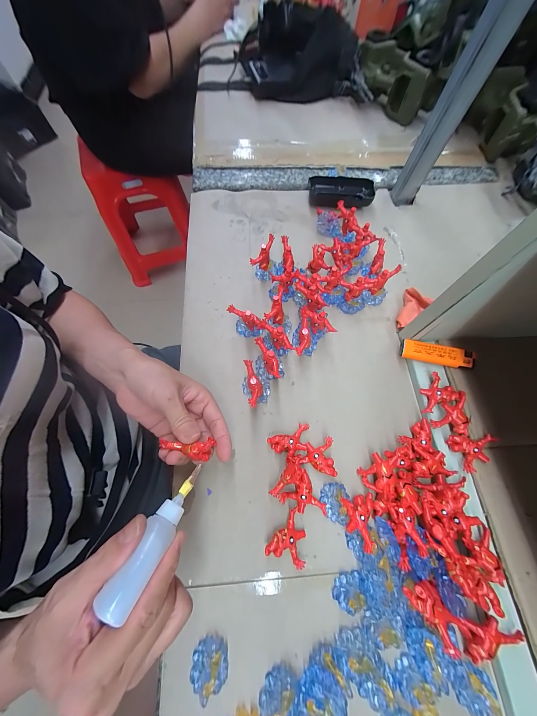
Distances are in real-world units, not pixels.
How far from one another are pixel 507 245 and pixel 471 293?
0.150ft

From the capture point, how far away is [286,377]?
31.2 cm

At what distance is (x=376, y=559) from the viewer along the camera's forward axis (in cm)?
23.4

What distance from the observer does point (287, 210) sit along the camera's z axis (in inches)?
16.59

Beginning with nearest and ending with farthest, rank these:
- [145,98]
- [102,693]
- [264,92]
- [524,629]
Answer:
[102,693]
[524,629]
[264,92]
[145,98]

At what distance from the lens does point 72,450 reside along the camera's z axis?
257 millimetres

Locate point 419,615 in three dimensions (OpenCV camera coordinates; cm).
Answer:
(13.6, 23.2, 22.1)

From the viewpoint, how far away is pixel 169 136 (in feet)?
2.19

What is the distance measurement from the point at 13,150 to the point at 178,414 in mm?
2401

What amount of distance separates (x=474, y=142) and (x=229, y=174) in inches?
19.18

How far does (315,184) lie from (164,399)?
1.409 ft

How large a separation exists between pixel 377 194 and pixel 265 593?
0.59m

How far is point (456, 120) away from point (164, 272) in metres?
1.15

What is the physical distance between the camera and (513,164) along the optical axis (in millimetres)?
456

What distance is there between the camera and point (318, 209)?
414 mm

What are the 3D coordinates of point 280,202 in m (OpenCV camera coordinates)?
(0.020, -0.272, 0.428)

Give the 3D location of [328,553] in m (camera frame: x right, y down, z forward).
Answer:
(0.060, 0.195, 0.245)

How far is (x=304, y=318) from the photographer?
0.947ft

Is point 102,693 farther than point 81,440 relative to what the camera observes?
No

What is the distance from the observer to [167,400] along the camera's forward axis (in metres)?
0.22

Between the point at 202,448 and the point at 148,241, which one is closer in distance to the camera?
the point at 202,448

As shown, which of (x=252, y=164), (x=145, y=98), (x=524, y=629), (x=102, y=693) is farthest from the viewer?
(x=145, y=98)

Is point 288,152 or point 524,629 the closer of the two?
point 524,629
